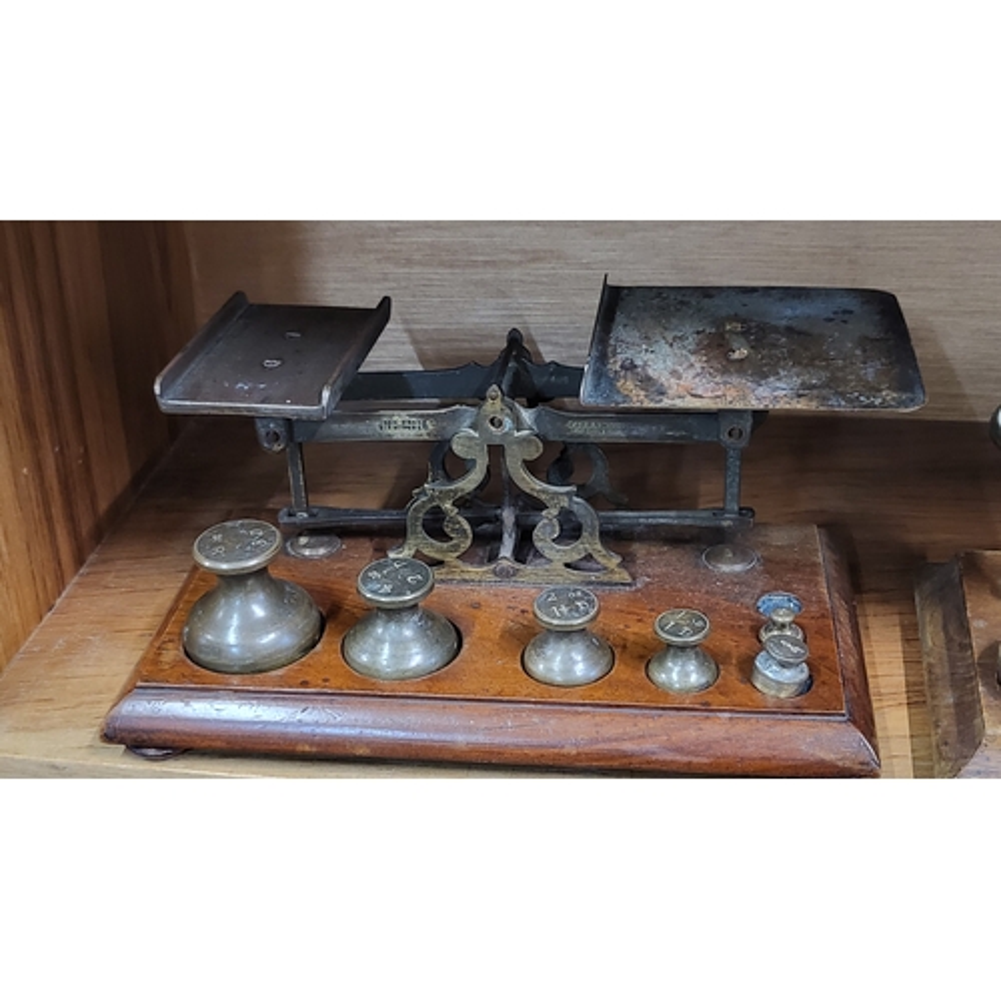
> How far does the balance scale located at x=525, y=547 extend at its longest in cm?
21.9
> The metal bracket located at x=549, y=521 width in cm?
6.4
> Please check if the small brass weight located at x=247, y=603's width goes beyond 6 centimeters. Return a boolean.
false
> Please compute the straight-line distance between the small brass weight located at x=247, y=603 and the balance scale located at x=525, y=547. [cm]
9.0
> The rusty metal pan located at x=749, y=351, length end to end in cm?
9.2
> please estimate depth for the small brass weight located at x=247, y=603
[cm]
59.9
